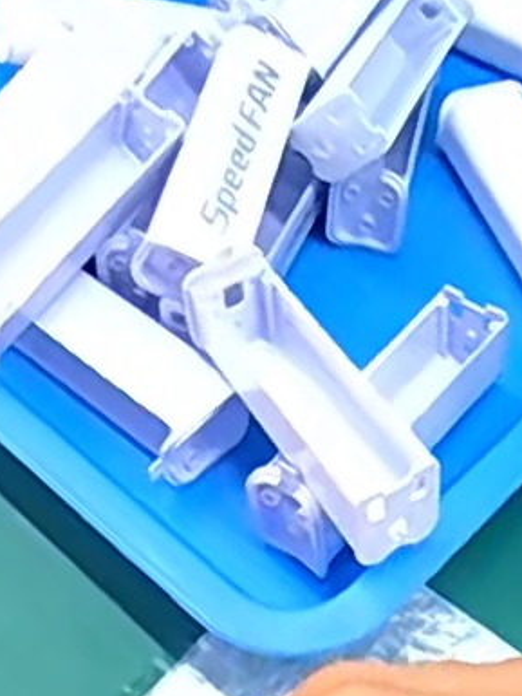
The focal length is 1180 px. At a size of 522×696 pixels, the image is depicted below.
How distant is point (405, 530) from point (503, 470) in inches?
1.81

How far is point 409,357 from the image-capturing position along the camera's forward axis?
39.7cm

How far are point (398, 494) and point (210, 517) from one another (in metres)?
0.100

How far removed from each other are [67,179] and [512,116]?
177 millimetres

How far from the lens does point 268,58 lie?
1.382ft

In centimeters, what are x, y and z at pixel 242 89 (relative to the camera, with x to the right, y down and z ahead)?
(-0.6, -8.8, 41.1)

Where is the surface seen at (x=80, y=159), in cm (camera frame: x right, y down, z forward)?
(-6.2, -6.4, 41.2)

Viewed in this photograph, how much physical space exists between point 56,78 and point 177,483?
16.2cm

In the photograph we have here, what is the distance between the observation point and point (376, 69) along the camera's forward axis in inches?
18.09

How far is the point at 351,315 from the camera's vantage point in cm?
43.6

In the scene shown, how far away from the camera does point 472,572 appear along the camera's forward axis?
368 mm

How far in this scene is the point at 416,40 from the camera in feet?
1.535

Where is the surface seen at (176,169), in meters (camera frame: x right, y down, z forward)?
(-0.028, -0.059, 0.398)

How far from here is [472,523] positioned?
1.097 ft

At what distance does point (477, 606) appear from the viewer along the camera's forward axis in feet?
1.179

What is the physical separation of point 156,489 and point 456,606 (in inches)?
4.01

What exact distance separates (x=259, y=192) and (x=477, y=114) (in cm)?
11.8

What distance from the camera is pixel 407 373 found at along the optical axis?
398 millimetres
